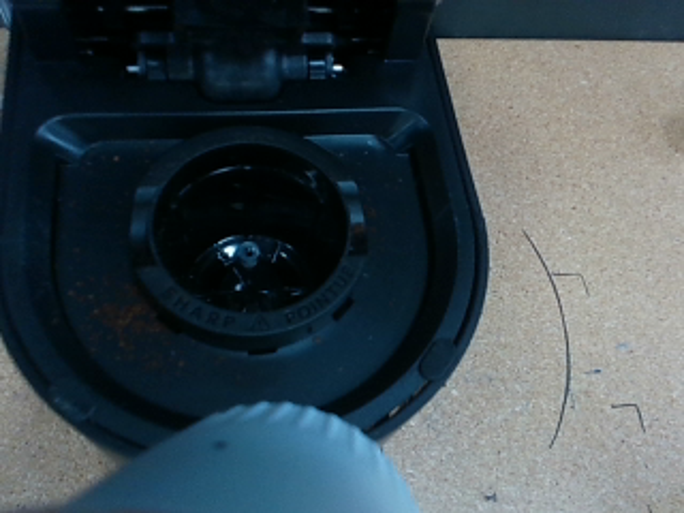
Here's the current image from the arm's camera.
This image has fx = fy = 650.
Depth-wise, which is further back, point (665, 157) or point (144, 385)? Use a full sentence.
Measured from the camera, the farther of point (665, 157) and point (144, 385) is point (665, 157).
checking depth order, point (422, 45) or point (152, 355) nearer the camera? Use a full sentence.
Of point (422, 45) and point (152, 355), the lower depth value goes to point (152, 355).
What's the camera's distance to point (475, 355) in cm? A rough figure will do. Use a full sentence.
The camera sees point (475, 355) at a depth of 45 cm.
From this vantage point, how far off is point (437, 172) in cm? A rough figure will do. Use a full sentence.
The depth of point (437, 172) is 18 cm.
Depth estimate for point (263, 52), please. Give it in cm. A rough figure will do. Use a full sentence.
From the lens, point (263, 52) is about 17 cm away.
From point (437, 172), how far is point (144, 385) in cm? A rough figure will do. Use a full sentence.
The vector from point (437, 172) to point (144, 385) has a length of 9 cm.
